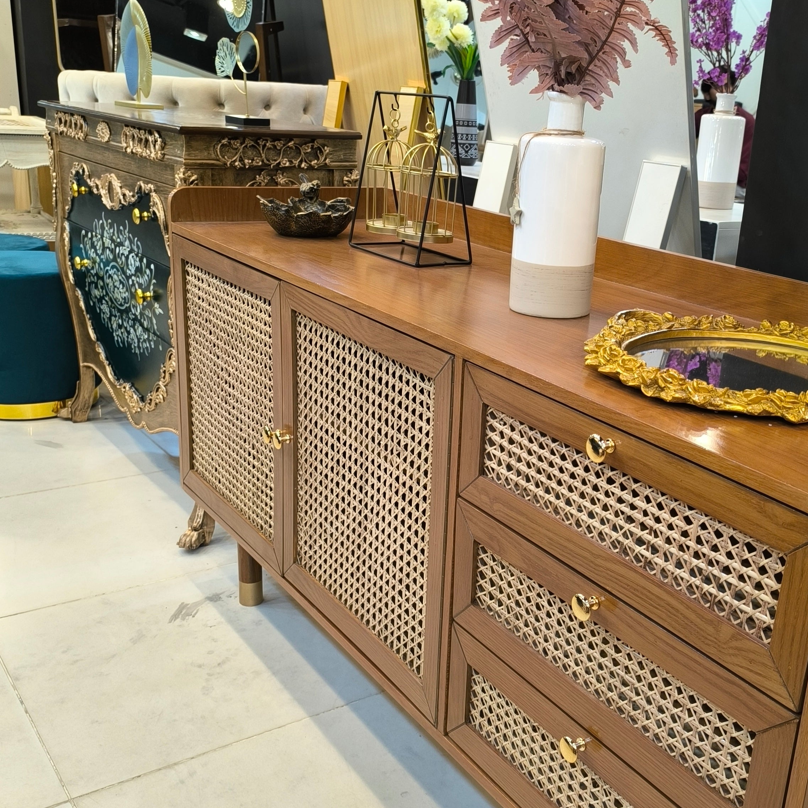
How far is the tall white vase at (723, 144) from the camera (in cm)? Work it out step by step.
Edges: (726, 92), (711, 209)
True size ≈ 21.0 cm
Apparent size = √((726 − 711)² + (209 − 92)²) = 118 px
Focal length ≈ 970 px
Depth = focal length × true size / apparent size = 970 × 21.0 / 118 = 172.6 cm
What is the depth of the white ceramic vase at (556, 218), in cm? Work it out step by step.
Edges: (566, 94), (545, 316)
True size ≈ 34.7 cm
Apparent size = √((566 − 545)² + (316 − 94)²) = 223 px
Depth = focal length × true size / apparent size = 970 × 34.7 / 223 = 150.9 cm
